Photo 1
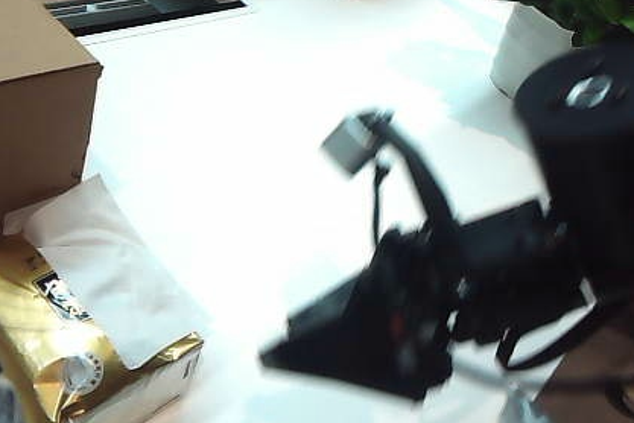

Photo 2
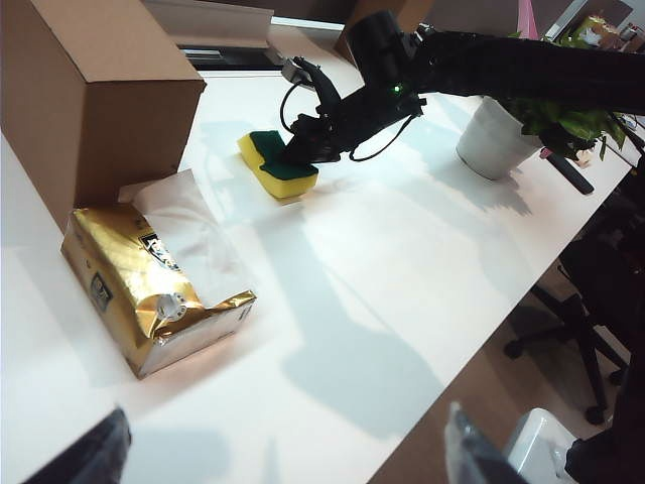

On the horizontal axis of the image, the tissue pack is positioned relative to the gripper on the left.
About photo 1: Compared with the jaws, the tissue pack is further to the left in the image.
